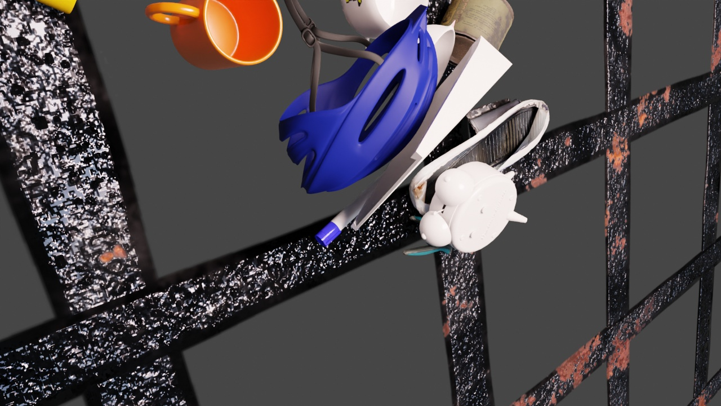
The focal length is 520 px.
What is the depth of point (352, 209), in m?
0.68
